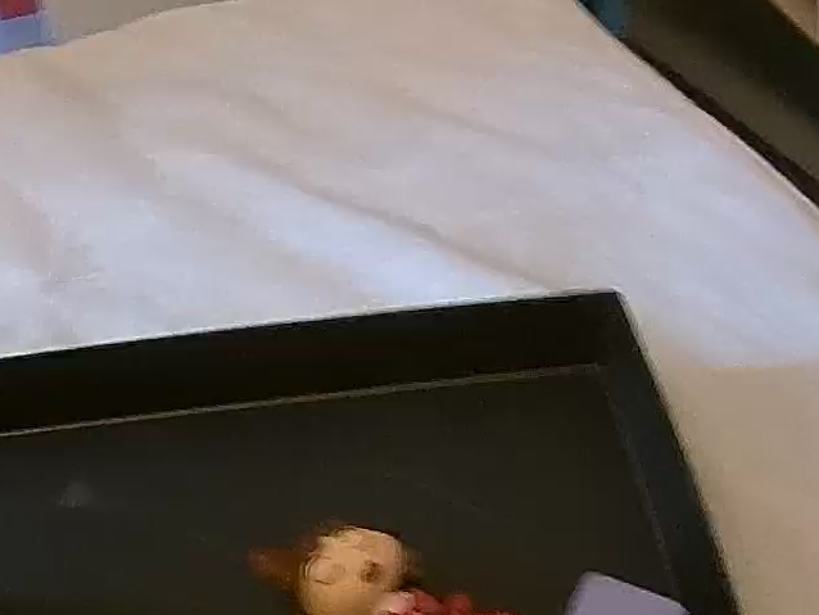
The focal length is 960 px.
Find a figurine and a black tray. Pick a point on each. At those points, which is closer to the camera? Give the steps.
Figurine: at (344, 569), depth: about 25.5 cm
Black tray: at (94, 493), depth: about 31.9 cm
Compare the depths: 25.5 < 31.9
Answer: figurine
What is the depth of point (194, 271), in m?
0.421
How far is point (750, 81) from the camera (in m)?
0.521
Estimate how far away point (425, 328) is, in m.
0.318
